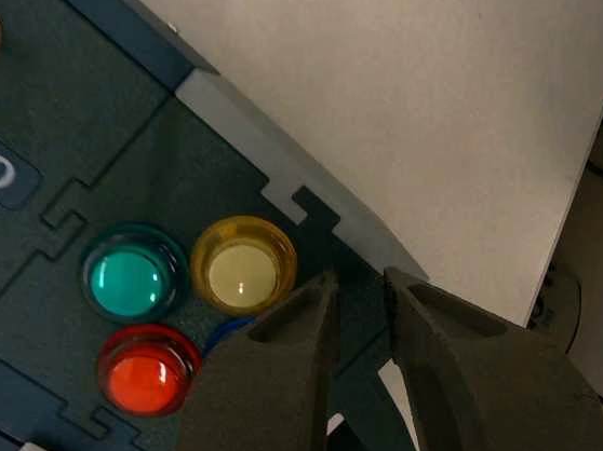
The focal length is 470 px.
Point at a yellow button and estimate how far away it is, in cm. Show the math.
Pixel: (242, 277)
Opposite edges: (191, 265), (296, 265)
Size in the image = 296 - 191 = 105 px
Actual size ~ 3.2 cm
Depth = focal length * actual size / size in the image = 470 * 3.2 / 105 = 14.3 cm
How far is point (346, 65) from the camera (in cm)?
21.8
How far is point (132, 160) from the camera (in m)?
0.14
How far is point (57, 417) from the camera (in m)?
0.15
